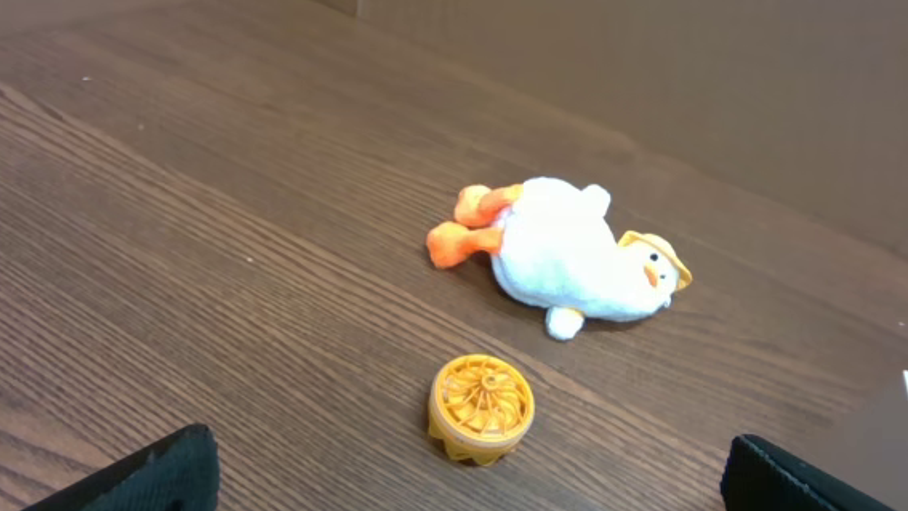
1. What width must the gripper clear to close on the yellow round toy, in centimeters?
5.1
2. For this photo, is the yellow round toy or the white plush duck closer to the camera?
yellow round toy
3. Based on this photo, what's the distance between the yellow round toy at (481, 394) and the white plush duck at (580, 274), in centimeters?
10.2
